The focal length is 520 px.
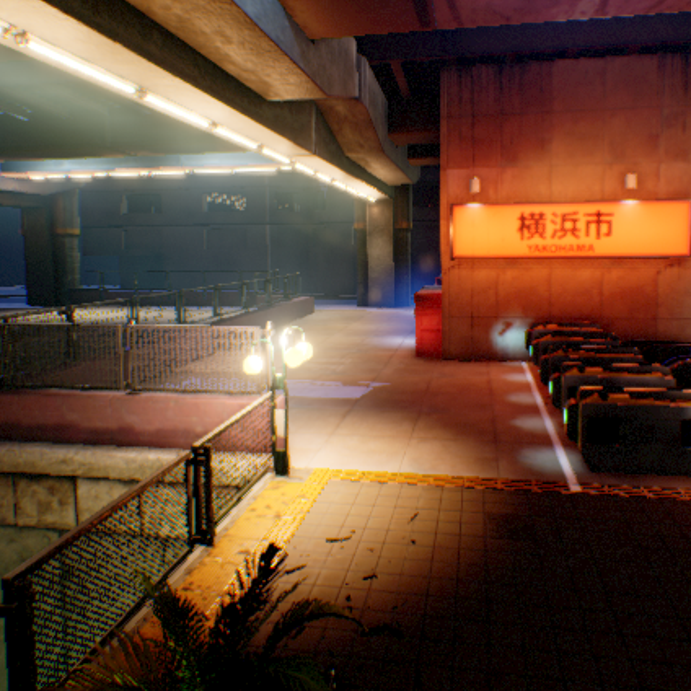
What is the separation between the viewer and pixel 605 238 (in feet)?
46.2

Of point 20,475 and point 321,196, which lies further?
point 321,196

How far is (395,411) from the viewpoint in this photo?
442 inches

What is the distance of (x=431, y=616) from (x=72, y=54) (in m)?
8.26

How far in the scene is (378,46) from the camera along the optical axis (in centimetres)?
1489

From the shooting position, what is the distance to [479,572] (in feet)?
18.9

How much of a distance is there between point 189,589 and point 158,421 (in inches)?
166

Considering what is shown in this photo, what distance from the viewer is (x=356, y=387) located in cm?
1327

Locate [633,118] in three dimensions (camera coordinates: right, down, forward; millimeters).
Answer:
(8210, -6450, 13443)

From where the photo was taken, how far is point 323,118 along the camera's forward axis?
51.0 ft

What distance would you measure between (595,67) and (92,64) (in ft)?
42.3

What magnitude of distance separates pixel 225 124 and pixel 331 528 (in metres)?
8.73

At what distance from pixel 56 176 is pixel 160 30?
85.3 feet

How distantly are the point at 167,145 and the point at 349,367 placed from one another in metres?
12.6

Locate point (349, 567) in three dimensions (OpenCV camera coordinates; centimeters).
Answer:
(9, 237, 600)

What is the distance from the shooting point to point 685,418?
294 inches

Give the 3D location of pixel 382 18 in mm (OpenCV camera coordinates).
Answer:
(676, -5989, 8891)

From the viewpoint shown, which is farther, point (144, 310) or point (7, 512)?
point (144, 310)

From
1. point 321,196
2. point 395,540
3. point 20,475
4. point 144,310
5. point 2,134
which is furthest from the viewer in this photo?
point 321,196

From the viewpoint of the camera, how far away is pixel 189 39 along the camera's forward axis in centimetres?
812

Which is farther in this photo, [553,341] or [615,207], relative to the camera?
[615,207]

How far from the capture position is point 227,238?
1725 inches

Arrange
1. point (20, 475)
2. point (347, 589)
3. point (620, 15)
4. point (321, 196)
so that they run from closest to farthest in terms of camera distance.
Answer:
point (347, 589), point (620, 15), point (20, 475), point (321, 196)
